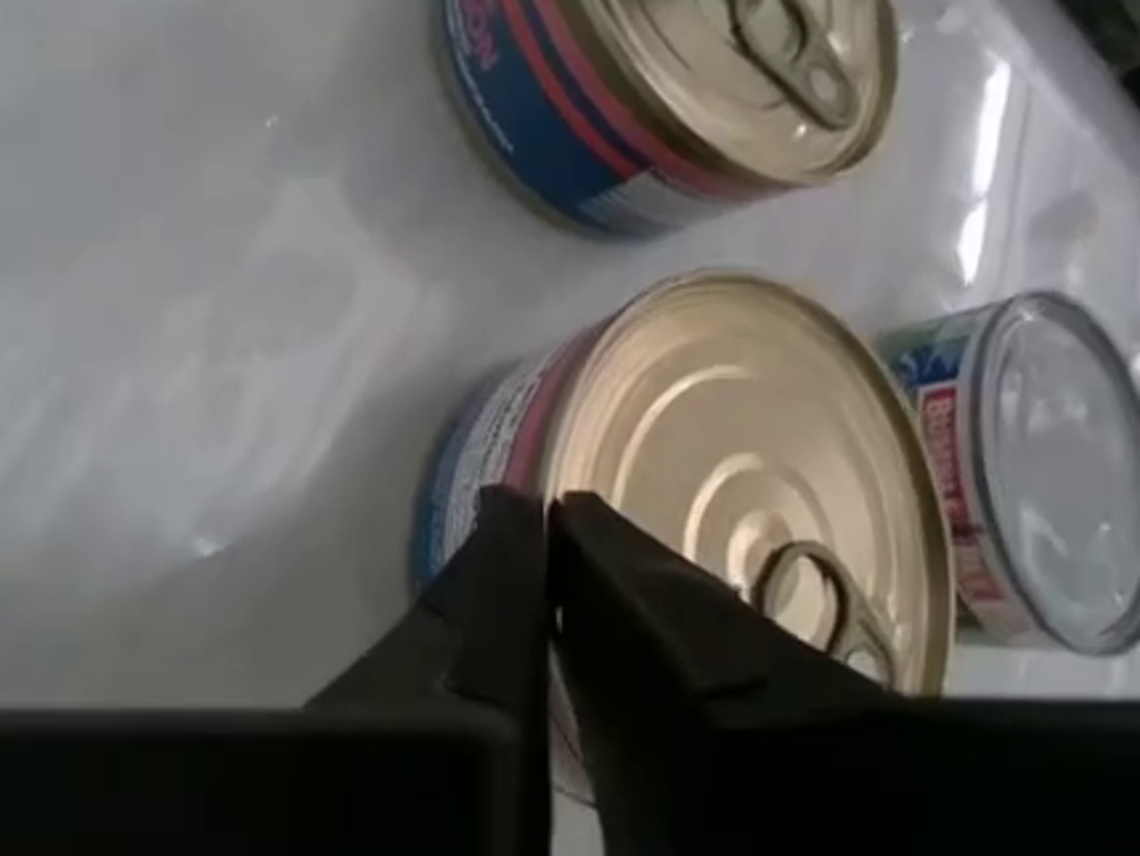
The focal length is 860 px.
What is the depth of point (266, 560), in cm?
12.4
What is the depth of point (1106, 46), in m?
0.307
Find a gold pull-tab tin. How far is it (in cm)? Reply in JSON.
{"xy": [738, 518], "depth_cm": 12.6}
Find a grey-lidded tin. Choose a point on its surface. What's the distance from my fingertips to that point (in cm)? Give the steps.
Where the fingertips would meet: pixel (552, 529), depth ≈ 10.9 cm
Grey-lidded tin: pixel (1040, 475), depth ≈ 17.3 cm
Forward = object depth - fingertip depth = 17.3 - 10.9 = 6.4 cm
Right of the fingertips ≈ 10.6 cm
Down from the fingertips ≈ 0.0 cm
Straight-line distance = √(forward² + right² + down²) = √(6.4² + 10.6² + 0.0²) = 12.4 cm
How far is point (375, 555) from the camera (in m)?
0.133
